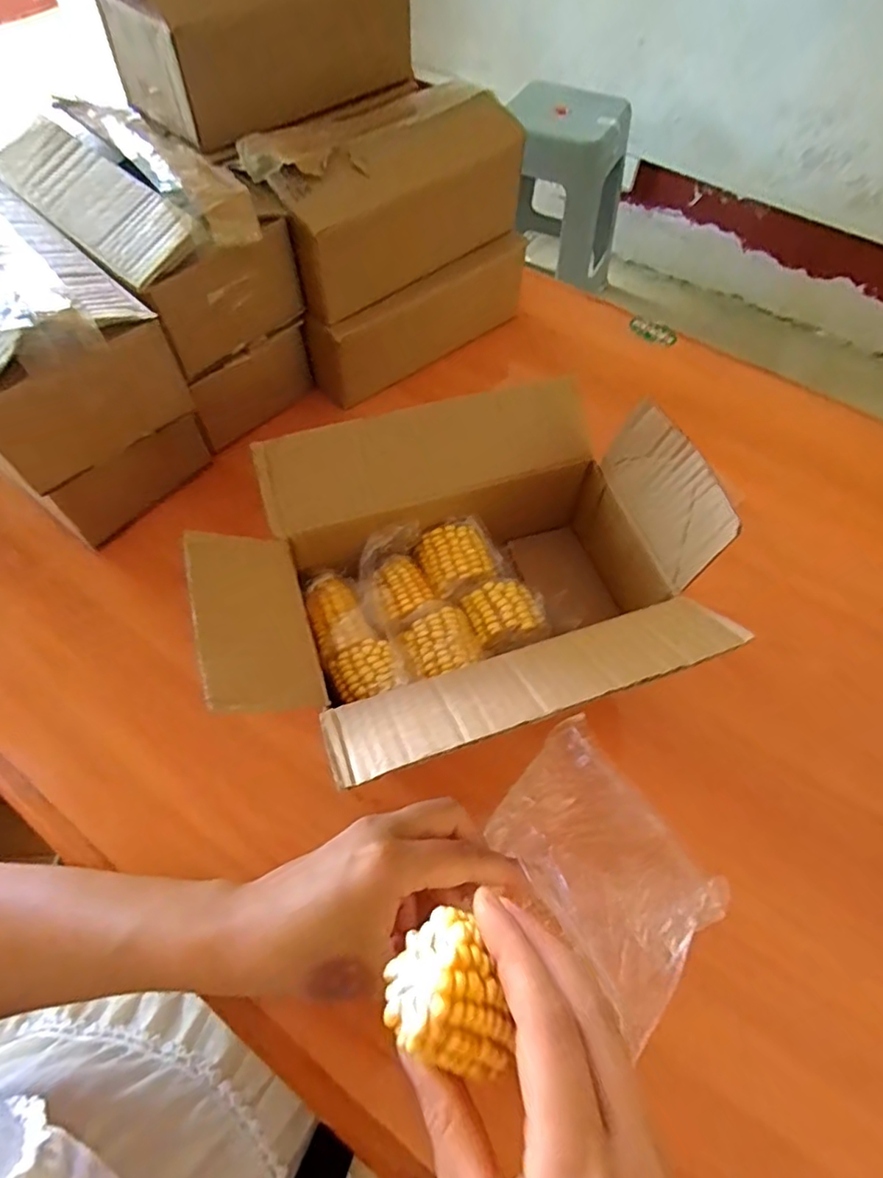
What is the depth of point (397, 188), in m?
0.40
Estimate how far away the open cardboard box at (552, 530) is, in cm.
34.6
